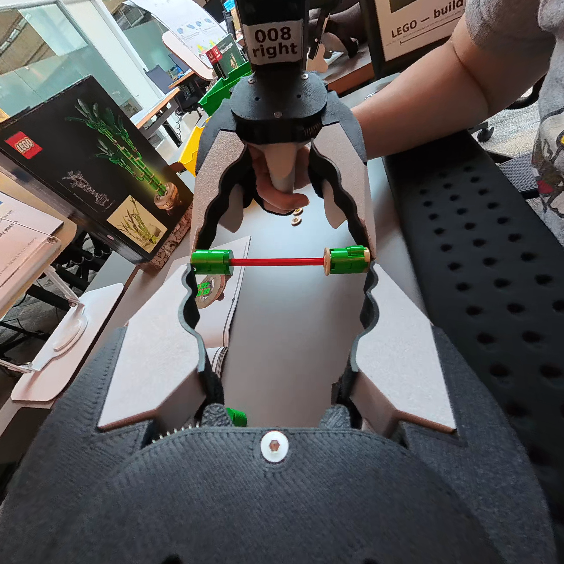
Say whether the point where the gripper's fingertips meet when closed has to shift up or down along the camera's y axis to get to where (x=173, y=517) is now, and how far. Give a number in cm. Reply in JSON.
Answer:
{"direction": "down", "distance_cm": 5.5}

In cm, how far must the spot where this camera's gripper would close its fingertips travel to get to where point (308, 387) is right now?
12.8

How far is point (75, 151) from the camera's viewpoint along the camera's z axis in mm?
350

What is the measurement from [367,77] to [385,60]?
0.401 feet

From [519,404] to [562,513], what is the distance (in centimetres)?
4.6

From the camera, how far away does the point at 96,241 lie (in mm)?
2280

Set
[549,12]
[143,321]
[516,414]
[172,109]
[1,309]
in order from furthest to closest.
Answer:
[172,109]
[1,309]
[549,12]
[516,414]
[143,321]

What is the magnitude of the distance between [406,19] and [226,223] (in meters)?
0.554

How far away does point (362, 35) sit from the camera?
63.2 centimetres

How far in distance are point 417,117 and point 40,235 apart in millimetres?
557

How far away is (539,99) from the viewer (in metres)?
0.194

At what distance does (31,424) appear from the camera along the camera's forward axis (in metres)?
0.353

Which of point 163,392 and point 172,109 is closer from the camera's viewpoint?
point 163,392

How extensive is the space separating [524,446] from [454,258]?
13.3 centimetres

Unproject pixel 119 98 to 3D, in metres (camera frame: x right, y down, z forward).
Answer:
(-3.220, -3.627, 4.686)

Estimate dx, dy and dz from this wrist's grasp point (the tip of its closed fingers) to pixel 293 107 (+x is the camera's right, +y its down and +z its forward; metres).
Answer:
(0.008, -0.111, 0.016)

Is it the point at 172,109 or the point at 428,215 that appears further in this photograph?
the point at 172,109

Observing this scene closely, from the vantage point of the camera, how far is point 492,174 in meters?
0.237

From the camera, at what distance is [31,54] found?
3.606 metres

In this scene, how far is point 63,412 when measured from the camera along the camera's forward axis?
0.060 meters

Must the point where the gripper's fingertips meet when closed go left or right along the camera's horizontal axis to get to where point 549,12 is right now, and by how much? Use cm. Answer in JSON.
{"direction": "right", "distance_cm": 19.1}

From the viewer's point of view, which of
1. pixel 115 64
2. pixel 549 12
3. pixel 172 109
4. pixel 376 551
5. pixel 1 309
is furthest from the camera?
pixel 115 64

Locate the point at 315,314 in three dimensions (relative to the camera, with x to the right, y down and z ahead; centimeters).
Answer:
(3.6, 3.5, 25.5)

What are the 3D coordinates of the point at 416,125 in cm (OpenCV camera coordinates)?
(15.8, -18.3, 27.7)

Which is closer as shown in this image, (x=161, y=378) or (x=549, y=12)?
(x=161, y=378)

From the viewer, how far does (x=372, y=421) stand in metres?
0.068

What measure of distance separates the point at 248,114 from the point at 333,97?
6.5 centimetres
